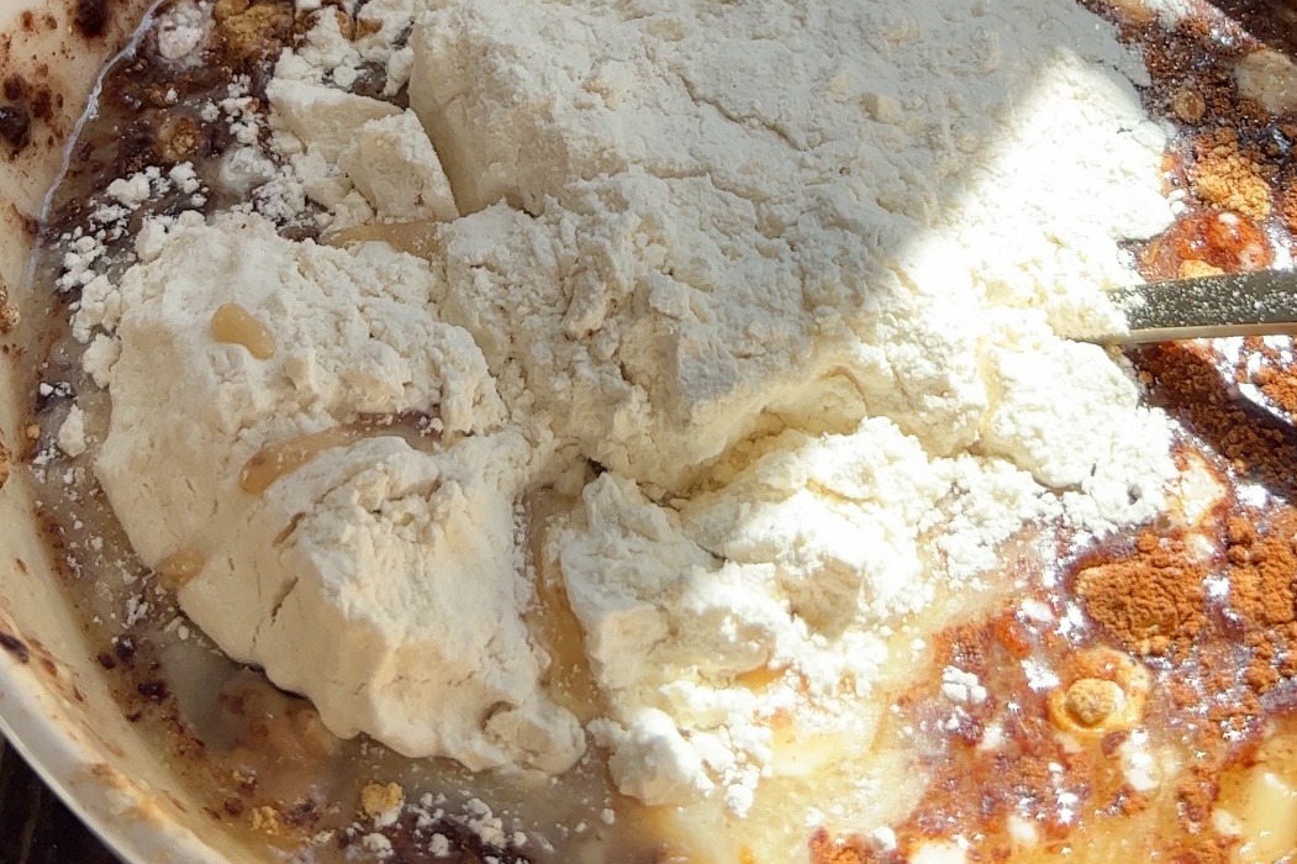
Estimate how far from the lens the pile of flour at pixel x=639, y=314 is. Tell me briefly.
The camera is 318 millimeters from the pile of flour at pixel x=639, y=314.
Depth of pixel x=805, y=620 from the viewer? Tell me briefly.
Somewhere near 315 millimeters.
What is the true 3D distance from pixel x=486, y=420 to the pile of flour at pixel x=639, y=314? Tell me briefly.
Around 24 millimeters.
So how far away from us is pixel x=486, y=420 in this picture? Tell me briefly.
Roughly 316 millimeters from the viewpoint.
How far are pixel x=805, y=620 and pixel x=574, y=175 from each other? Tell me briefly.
I get 66 millimeters.
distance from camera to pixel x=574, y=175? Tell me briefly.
About 328 millimeters from the camera.
